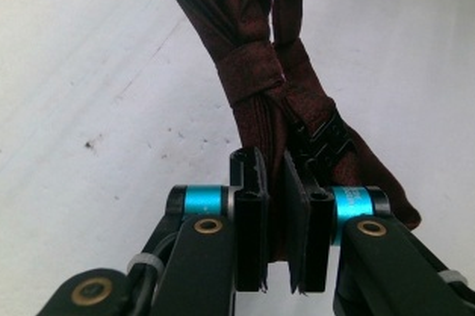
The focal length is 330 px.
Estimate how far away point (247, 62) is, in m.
0.09
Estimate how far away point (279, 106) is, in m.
0.09
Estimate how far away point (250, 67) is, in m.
0.09
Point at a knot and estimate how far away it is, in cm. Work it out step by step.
Pixel: (250, 70)
Edges: (222, 82), (275, 58)
Apparent span = √((275 − 222)² + (82 − 58)²) = 58 px
True span ≈ 1.7 cm
Depth = focal length × true span ÷ apparent span = 330 × 1.7 ÷ 58 = 9.7 cm
